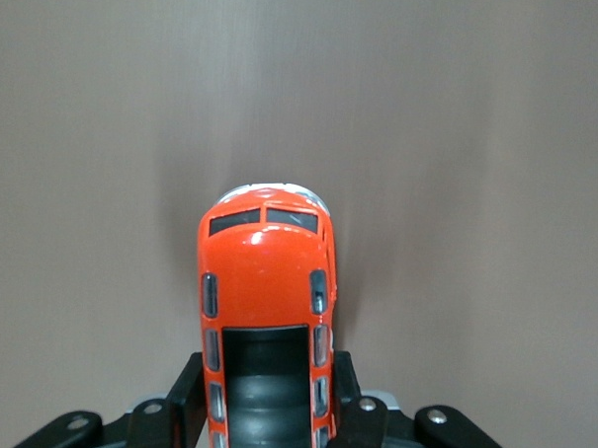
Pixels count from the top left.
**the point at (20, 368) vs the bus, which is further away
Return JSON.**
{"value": "point at (20, 368)"}

